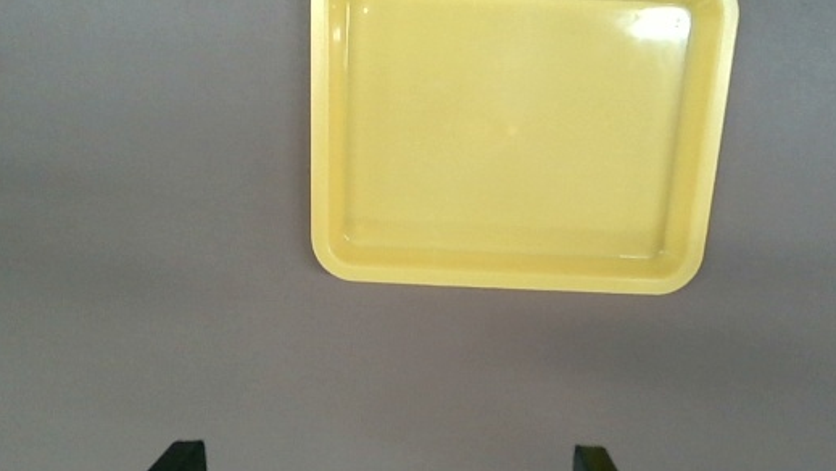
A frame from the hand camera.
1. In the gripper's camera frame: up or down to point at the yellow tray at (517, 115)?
Up.
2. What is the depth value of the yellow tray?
52.7 cm.
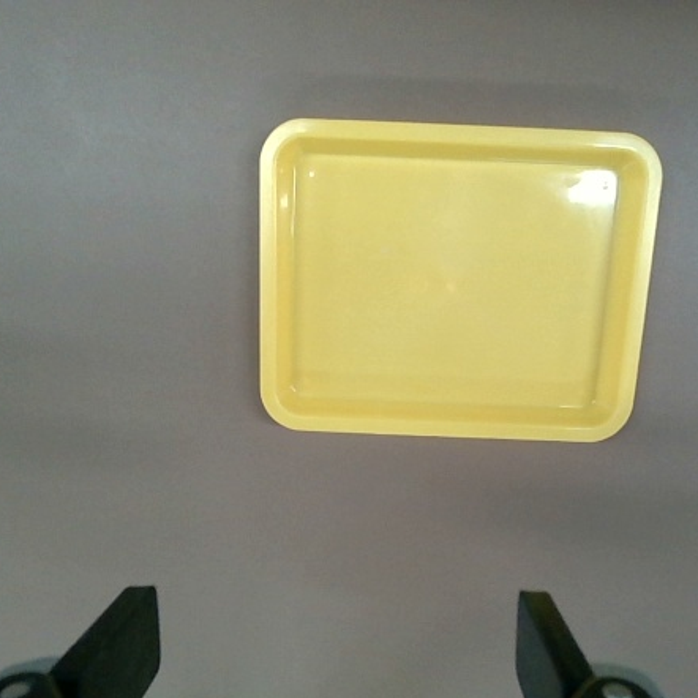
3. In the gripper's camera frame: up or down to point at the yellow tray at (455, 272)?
Up.
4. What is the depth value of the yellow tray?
54.6 cm.
